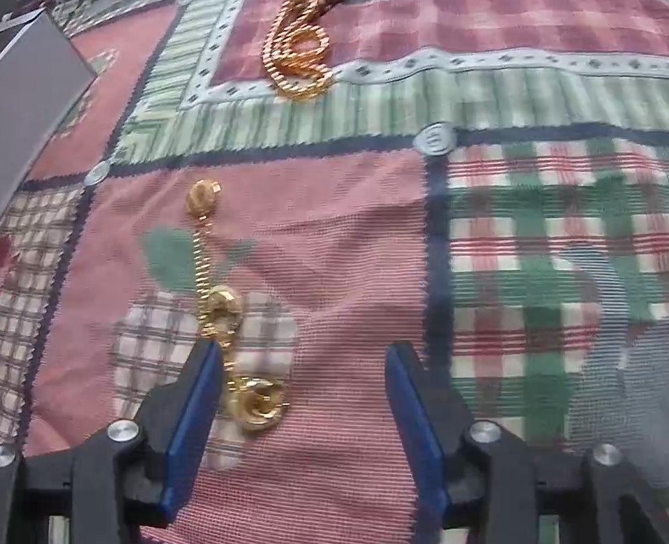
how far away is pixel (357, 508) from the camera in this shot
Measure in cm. 16
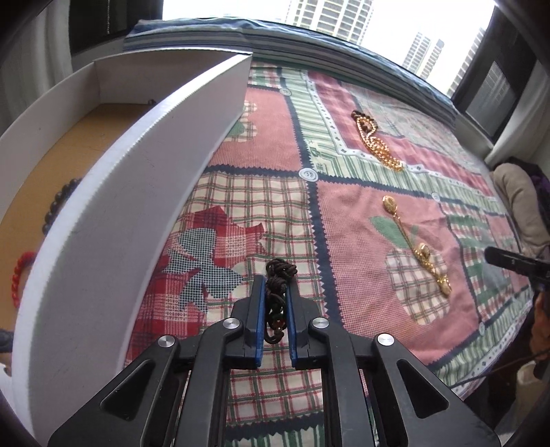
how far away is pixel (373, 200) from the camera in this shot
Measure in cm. 24
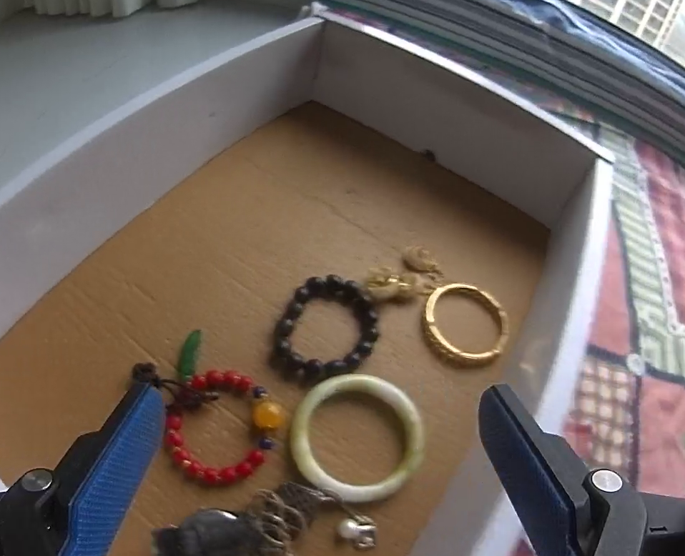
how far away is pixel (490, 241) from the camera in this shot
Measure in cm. 37
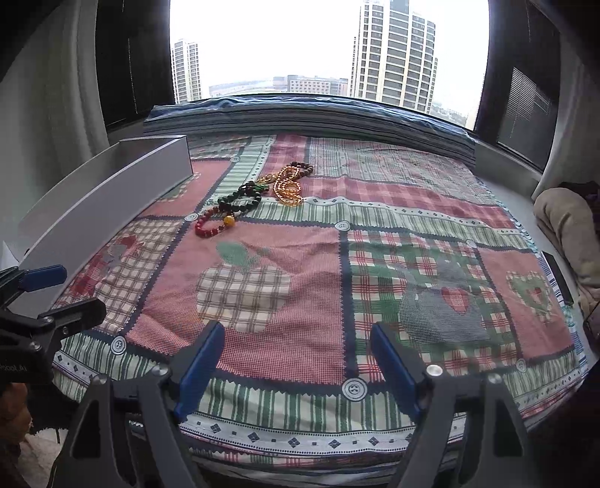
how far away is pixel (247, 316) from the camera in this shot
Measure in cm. 23
